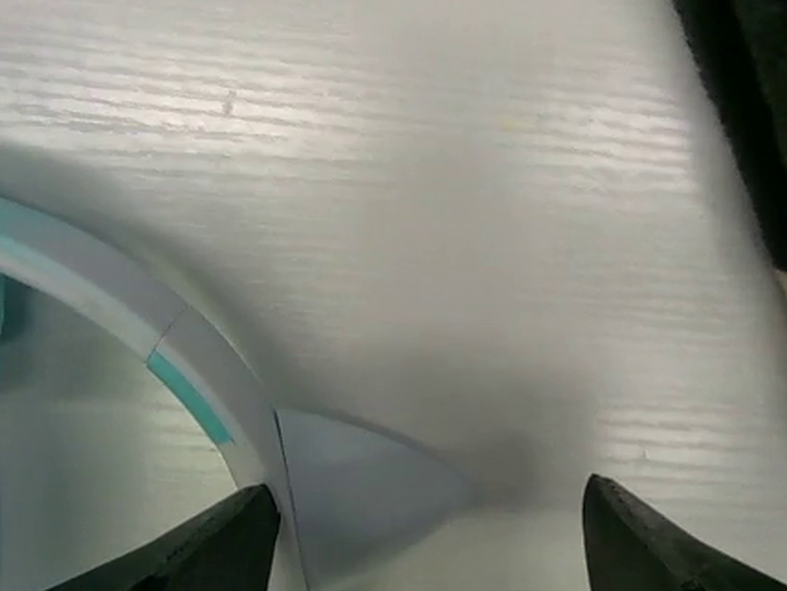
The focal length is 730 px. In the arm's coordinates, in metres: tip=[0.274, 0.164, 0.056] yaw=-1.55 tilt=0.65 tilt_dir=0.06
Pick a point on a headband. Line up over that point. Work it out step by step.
Headband: at (83, 307)
Spot straight below the gripper: (435, 457)
Offset right in the picture ≈ -0.061 m
Offset up in the picture ≈ 0.040 m
Picture right, in the arm's axes = (cos(yaw), sin(yaw)) = (cos(-1.55), sin(-1.55)) = (0.021, -1.000)
Picture up, in the arm's axes = (-sin(yaw), cos(yaw)) = (1.000, 0.021)
Move = offset right × picture right + offset up × picture up = -0.061 × (0.021, -1.000) + 0.040 × (1.000, 0.021) = (0.039, 0.062) m
Target = tip + move = (0.274, 0.164) + (0.039, 0.062) = (0.313, 0.226) m
Length of the move = √(0.039² + 0.062²) = 0.073 m
Lined up before the move (within 0.02 m)? 0.073 ≥ 0.02, so no
